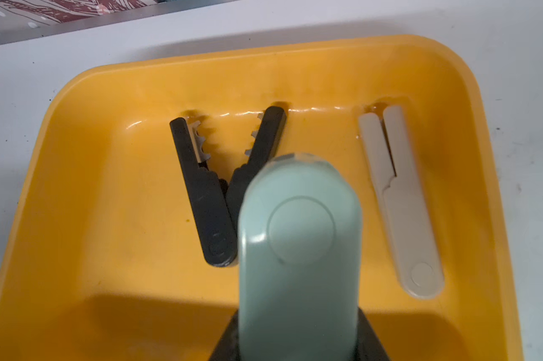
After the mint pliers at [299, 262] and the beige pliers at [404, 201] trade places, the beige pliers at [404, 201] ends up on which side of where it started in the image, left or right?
left
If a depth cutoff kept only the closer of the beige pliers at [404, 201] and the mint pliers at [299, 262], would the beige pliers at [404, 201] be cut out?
yes
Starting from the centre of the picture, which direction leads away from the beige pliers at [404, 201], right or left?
left
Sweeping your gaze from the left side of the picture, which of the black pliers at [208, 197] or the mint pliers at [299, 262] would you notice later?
the mint pliers
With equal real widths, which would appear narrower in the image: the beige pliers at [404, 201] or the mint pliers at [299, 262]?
the beige pliers
